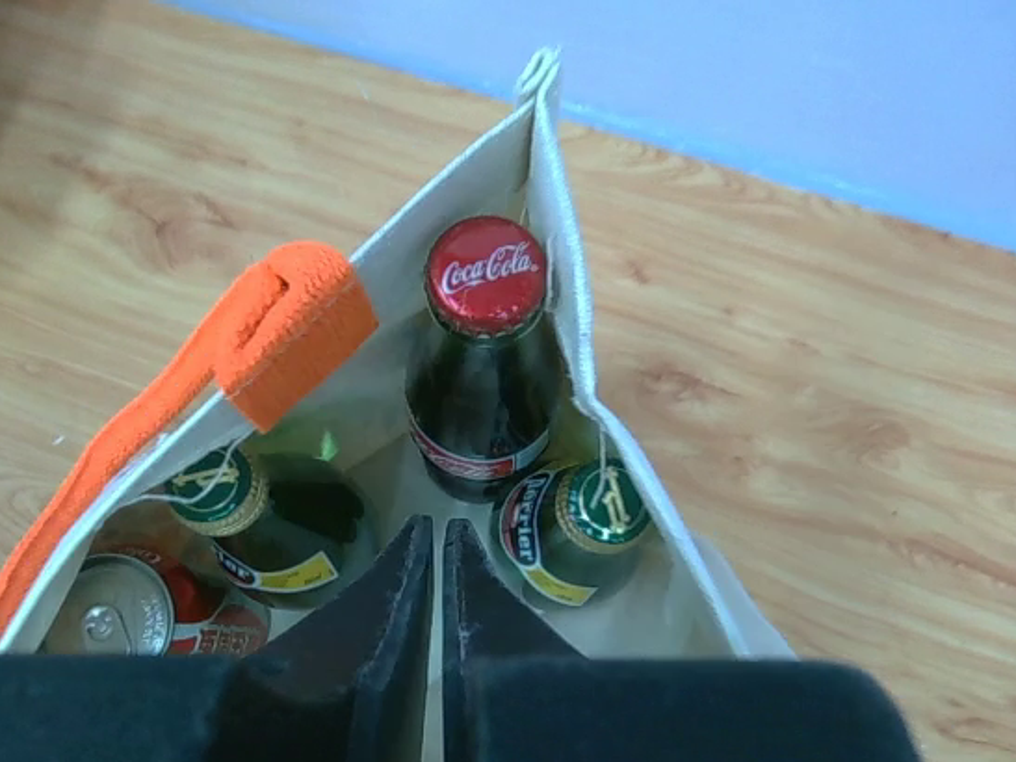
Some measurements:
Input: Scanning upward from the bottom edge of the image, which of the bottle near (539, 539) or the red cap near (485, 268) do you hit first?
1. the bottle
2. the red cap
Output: 1
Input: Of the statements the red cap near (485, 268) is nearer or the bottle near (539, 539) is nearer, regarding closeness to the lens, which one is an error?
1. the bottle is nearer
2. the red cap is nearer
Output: 1
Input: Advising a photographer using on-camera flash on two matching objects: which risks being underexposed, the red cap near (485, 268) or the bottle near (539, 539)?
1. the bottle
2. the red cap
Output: 1
